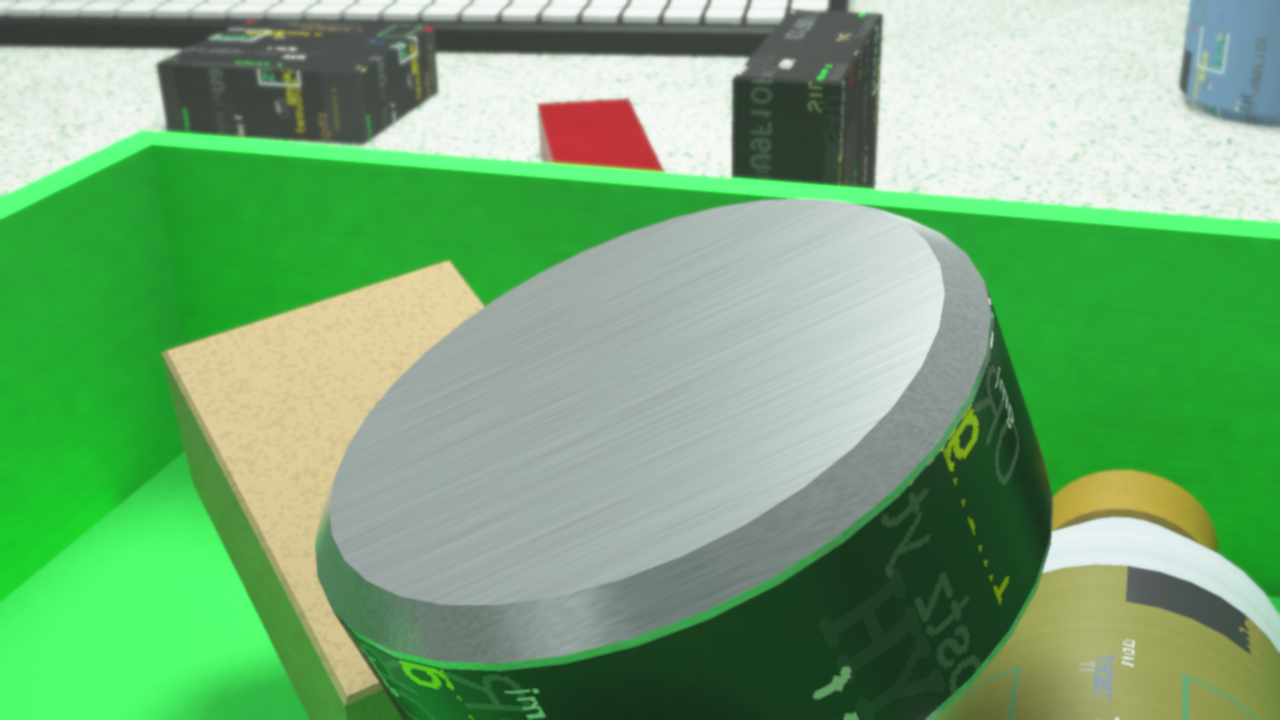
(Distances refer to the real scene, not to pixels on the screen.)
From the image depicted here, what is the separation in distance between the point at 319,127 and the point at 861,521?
1.532 feet

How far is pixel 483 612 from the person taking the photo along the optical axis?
14.9cm

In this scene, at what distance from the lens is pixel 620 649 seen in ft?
0.471

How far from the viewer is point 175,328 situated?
0.341 m

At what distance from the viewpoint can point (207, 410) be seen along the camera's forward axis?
9.41 inches

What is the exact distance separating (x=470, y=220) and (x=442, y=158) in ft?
0.048

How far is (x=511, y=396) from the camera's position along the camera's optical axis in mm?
184

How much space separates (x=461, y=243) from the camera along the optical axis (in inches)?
12.25

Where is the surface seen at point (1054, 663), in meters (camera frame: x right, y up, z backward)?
(0.053, -0.039, -0.193)

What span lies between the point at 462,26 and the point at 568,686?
0.584 metres

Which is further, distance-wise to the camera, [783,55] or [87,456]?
[783,55]

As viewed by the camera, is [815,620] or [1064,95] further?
[1064,95]

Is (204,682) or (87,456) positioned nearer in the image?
(204,682)

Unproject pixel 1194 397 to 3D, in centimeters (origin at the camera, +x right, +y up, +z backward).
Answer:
(10.2, -0.7, -27.6)

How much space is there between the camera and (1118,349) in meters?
0.277

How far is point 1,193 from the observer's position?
1.747 ft

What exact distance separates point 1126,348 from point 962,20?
1.637 feet

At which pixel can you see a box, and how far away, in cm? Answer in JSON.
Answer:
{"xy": [299, 81], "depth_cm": 57.0}
